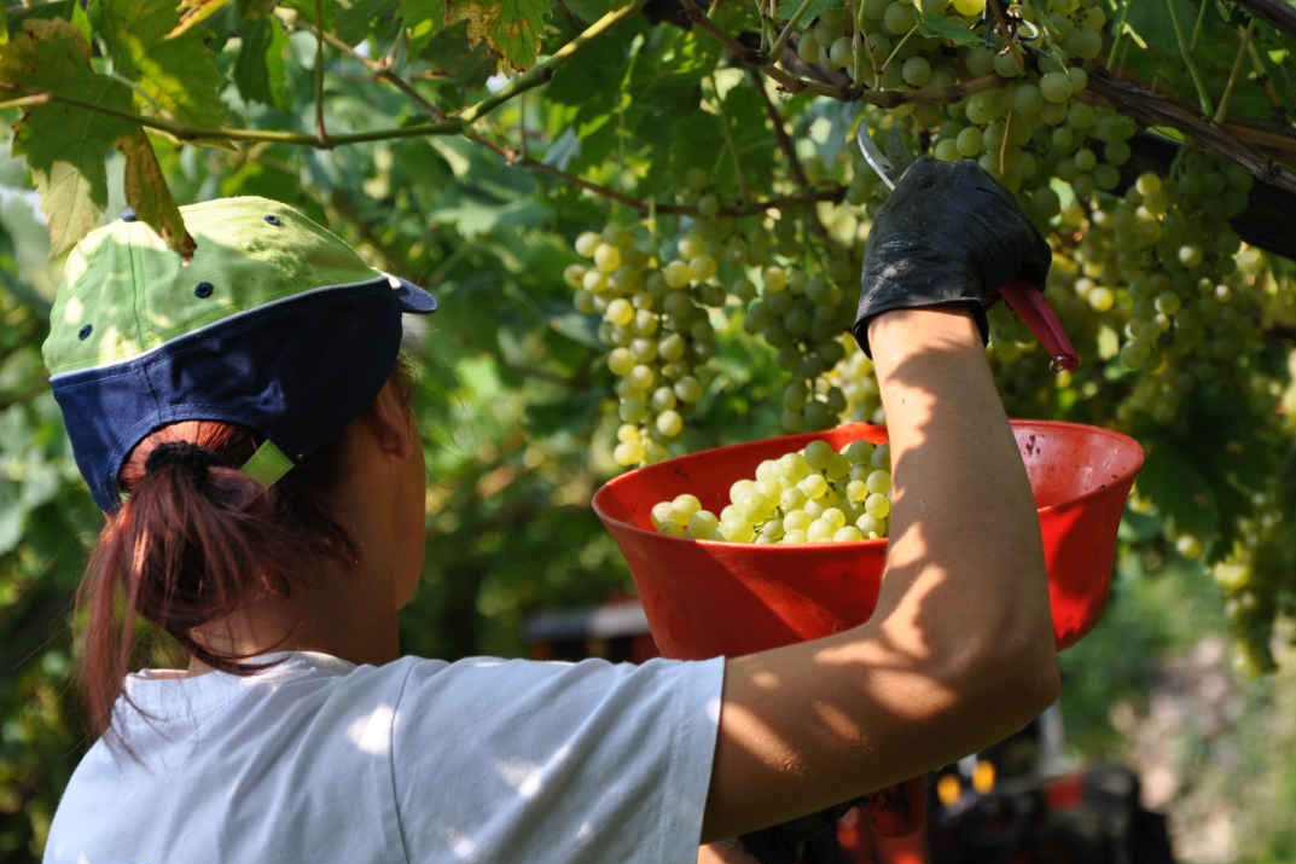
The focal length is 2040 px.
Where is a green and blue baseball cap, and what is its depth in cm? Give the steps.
Position in the image: (219, 334)
Opposite edges: (45, 363), (436, 302)
Apparent size = sqrt((436 - 45)^2 + (363 - 302)^2) = 396 px
True size: about 23.7 cm
Depth = focal length * true size / apparent size = 2040 * 23.7 / 396 = 122.1 cm
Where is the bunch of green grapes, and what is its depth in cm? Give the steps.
Position in the image: (1183, 284)
Opposite edges: (1172, 421), (1189, 154)
Apparent size = sqrt((1189 - 1172)^2 + (421 - 154)^2) = 268 px
True size: about 21.1 cm
Depth = focal length * true size / apparent size = 2040 * 21.1 / 268 = 160.6 cm
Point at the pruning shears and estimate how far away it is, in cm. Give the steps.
Position in the image: (1009, 290)
Opposite edges: (855, 131), (1079, 363)
Apparent size = sqrt((1079 - 855)^2 + (363 - 131)^2) = 322 px
True size: about 19.5 cm
Depth = focal length * true size / apparent size = 2040 * 19.5 / 322 = 123.5 cm
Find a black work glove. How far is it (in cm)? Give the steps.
Position in the image: (947, 245)
Opposite edges: (861, 280), (1023, 214)
Apparent size = sqrt((1023 - 861)^2 + (280 - 214)^2) = 175 px
True size: about 10.2 cm
Depth = focal length * true size / apparent size = 2040 * 10.2 / 175 = 118.9 cm
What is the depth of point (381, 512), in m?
1.262
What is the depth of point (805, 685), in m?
1.054
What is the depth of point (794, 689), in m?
1.056
